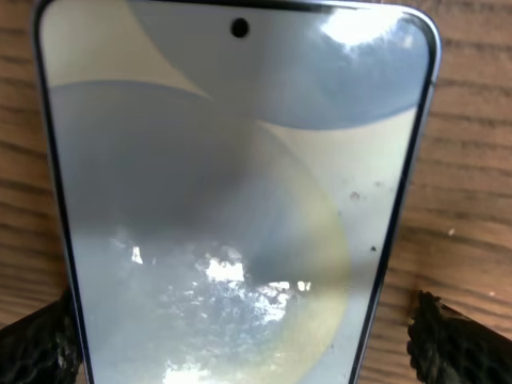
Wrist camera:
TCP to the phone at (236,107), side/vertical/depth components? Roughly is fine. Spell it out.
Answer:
zero inches to the left, two inches up and zero inches forward
